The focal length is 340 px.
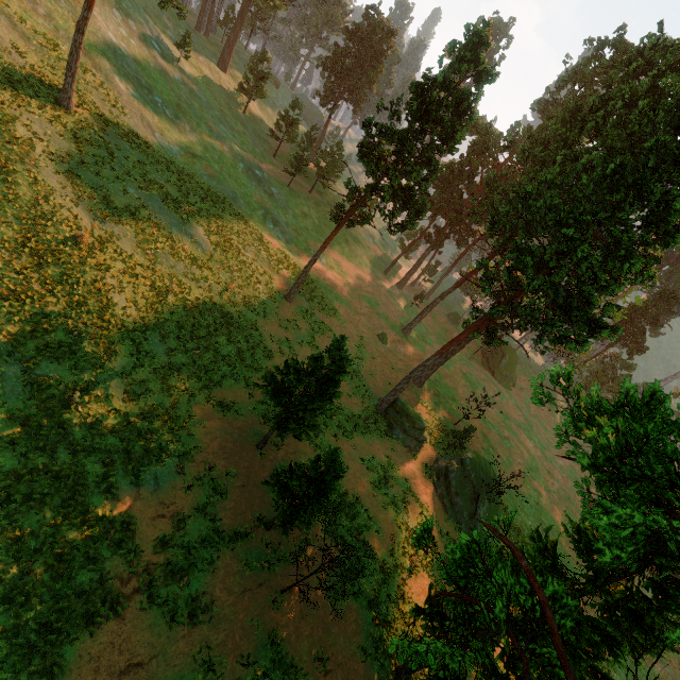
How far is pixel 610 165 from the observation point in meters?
19.1

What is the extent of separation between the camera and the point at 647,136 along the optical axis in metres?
24.2

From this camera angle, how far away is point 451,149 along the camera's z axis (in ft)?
84.1

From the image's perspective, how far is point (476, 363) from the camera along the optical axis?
59.1 meters

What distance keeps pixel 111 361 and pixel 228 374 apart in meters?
7.33

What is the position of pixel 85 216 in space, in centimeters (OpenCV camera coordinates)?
(-1551, -754, 2072)

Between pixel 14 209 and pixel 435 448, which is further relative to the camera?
pixel 435 448

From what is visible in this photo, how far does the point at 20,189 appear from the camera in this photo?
1780 centimetres

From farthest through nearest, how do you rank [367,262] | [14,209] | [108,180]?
[367,262] > [108,180] > [14,209]

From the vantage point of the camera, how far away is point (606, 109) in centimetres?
2728

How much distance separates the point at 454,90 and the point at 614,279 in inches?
632

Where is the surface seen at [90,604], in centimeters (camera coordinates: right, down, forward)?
(-822, 871, 1121)

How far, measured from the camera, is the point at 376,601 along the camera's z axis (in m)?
17.9

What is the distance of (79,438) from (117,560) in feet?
17.2

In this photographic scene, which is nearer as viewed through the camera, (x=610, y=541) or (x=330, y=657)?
(x=610, y=541)

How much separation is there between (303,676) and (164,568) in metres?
6.92

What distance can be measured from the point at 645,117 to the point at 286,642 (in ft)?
123

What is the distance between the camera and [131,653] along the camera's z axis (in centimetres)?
1102

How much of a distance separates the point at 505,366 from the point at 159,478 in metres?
57.6

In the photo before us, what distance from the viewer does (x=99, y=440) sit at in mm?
14844

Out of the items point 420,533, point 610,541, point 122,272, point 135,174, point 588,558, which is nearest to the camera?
point 610,541

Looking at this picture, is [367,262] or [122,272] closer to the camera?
[122,272]

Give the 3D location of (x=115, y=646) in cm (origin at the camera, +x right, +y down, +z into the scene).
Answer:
(-722, 985, 1093)
